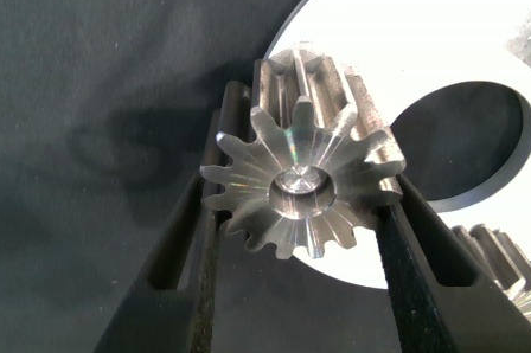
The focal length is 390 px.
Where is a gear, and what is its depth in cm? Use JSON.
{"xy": [306, 180], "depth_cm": 10.1}
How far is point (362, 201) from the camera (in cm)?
9.6
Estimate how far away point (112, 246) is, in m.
0.165
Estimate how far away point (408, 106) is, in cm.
11.8
